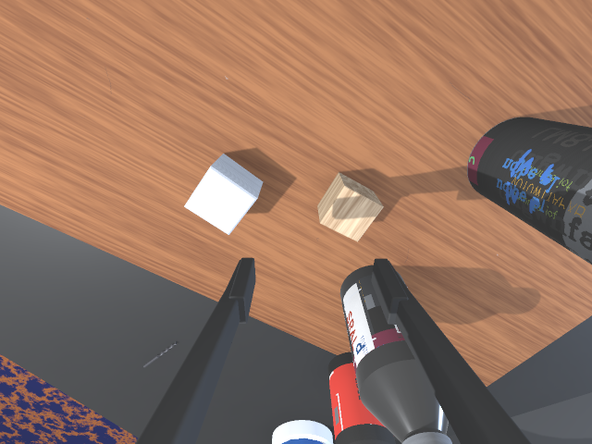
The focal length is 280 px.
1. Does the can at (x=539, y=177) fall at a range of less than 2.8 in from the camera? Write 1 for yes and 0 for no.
0
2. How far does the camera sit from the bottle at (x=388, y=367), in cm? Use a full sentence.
From the viewpoint of this photo, the bottle at (x=388, y=367) is 18.9 cm away.
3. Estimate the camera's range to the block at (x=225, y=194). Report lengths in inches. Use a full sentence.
From the lens, the block at (x=225, y=194) is about 8.2 in away.
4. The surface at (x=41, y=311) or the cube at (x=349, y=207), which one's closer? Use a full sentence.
Comparing how far the cube at (x=349, y=207) and the surface at (x=41, y=311) are from the camera, the nearer is the cube at (x=349, y=207).
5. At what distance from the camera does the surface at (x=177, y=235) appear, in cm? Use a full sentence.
Relative to the camera, the surface at (x=177, y=235) sits at a depth of 26.9 cm.
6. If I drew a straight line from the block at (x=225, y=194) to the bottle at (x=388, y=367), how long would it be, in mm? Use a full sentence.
Measured in 3D, the distance from the block at (x=225, y=194) to the bottle at (x=388, y=367) is 164 mm.
